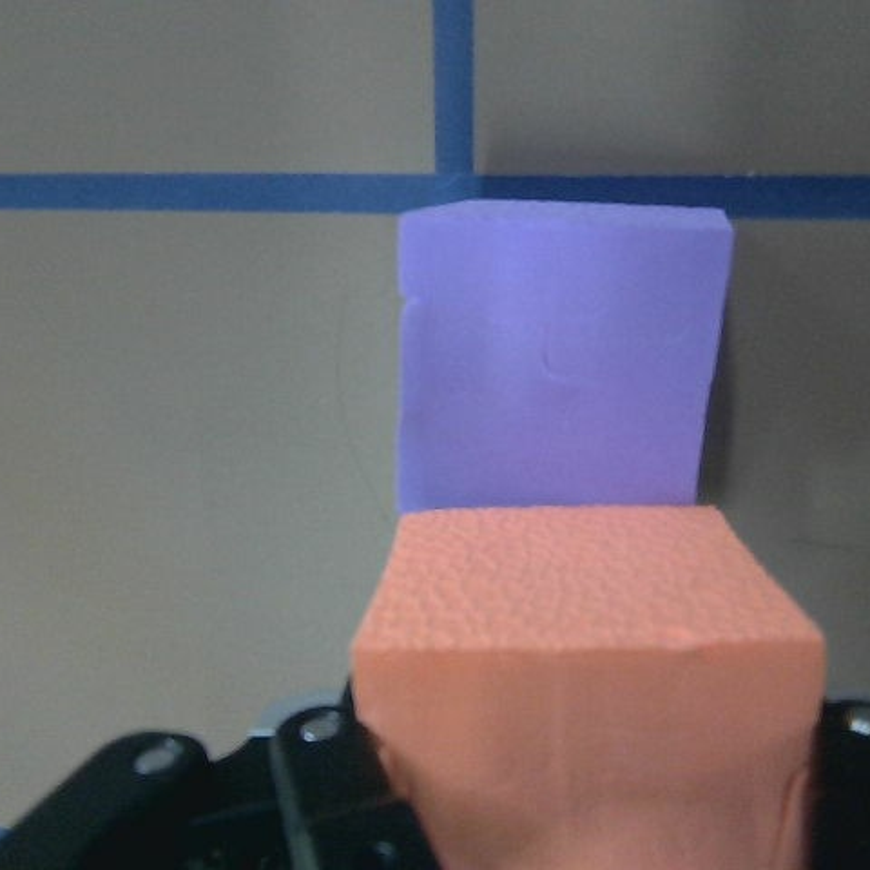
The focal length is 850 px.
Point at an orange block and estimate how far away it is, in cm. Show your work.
Location: (588, 684)
Edge pixels: (354, 688), (823, 688)
Size in pixels = 823 - 354 = 469 px
Actual size ~ 5.9 cm
Distance = focal length * actual size / size in pixels = 850 * 5.9 / 469 = 10.7 cm
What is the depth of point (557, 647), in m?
0.103
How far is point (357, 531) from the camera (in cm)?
24.9
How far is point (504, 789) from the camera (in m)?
0.108
